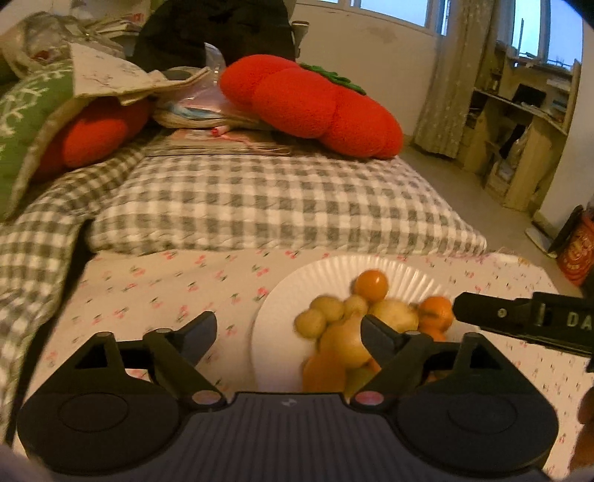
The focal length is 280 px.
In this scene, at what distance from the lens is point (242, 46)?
0.725 metres

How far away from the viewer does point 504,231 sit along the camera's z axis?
47.07 inches

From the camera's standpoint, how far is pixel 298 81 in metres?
0.364

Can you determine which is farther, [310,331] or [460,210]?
[460,210]

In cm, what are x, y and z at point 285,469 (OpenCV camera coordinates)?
(-0.1, 3.9, 3.9)

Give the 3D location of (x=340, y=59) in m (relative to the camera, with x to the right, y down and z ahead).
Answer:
(0.391, -1.473, 1.692)

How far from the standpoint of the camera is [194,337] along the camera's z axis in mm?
109

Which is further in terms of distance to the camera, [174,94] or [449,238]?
[174,94]

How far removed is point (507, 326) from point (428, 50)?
243.7 cm

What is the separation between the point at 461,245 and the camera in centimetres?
37.8

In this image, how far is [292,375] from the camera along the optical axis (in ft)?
0.644

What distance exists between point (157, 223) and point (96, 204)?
140 mm

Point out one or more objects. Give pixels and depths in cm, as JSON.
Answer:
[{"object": "white paper plate", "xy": [297, 286], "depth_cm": 25.5}]

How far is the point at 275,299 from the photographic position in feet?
0.782

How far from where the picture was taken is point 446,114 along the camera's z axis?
1.678 meters

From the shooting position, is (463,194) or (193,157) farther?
(463,194)

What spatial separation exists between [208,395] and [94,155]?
0.486 m

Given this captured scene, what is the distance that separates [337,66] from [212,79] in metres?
1.740
